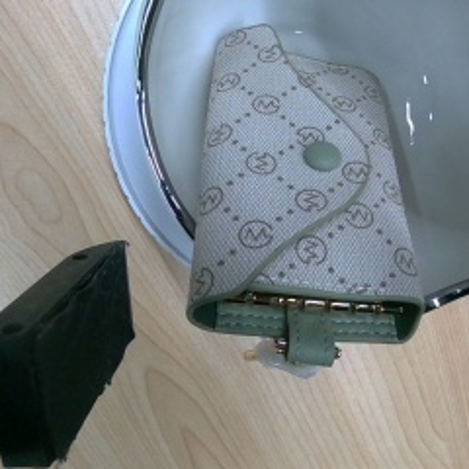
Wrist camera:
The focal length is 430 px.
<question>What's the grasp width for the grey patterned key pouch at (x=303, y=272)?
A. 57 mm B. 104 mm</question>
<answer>A. 57 mm</answer>
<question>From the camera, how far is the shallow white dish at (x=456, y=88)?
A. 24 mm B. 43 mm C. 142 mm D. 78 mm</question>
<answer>C. 142 mm</answer>
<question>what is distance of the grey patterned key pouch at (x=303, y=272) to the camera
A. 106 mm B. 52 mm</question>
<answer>A. 106 mm</answer>
